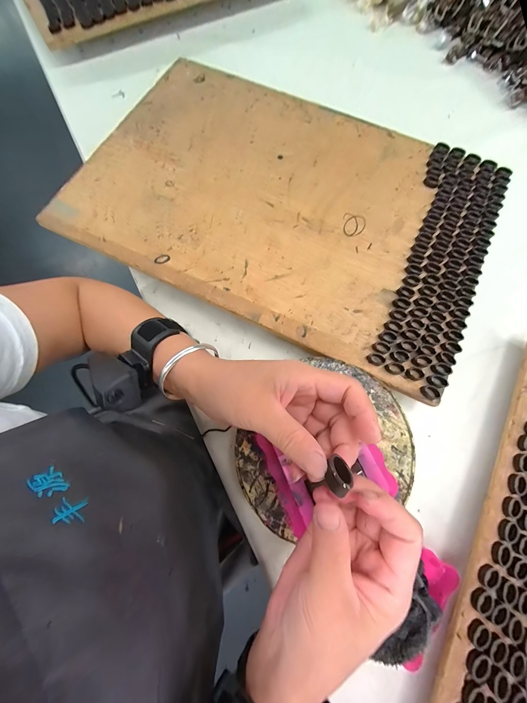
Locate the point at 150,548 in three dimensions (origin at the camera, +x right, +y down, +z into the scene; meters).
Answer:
(-0.080, 0.139, 0.182)

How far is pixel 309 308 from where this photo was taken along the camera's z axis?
33.9cm

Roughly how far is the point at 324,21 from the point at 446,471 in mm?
837

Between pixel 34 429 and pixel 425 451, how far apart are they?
0.40m

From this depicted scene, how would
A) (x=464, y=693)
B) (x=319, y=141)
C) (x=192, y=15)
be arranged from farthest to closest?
1. (x=192, y=15)
2. (x=319, y=141)
3. (x=464, y=693)

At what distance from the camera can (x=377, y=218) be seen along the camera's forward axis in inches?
14.69

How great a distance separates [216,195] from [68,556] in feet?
1.35

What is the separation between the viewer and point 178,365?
0.673 feet

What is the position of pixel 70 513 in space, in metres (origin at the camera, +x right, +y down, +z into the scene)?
(-0.113, 0.095, 0.151)

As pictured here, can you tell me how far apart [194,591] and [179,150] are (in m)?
0.55

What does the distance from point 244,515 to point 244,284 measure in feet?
0.97

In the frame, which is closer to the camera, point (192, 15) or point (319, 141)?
point (319, 141)

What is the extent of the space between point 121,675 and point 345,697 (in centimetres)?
28.7

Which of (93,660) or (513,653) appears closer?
(93,660)

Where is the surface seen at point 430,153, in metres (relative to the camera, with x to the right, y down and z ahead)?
(0.259, -0.306, 0.400)

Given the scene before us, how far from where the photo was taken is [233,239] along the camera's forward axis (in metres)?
0.36

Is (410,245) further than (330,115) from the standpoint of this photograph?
No

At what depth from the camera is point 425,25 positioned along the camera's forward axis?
527mm

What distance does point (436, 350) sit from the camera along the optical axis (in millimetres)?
322

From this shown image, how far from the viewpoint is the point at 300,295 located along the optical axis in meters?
0.34

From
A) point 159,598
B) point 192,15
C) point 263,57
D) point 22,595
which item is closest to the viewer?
point 22,595

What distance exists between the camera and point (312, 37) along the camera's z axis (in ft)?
1.70

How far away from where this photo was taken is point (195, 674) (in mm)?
198
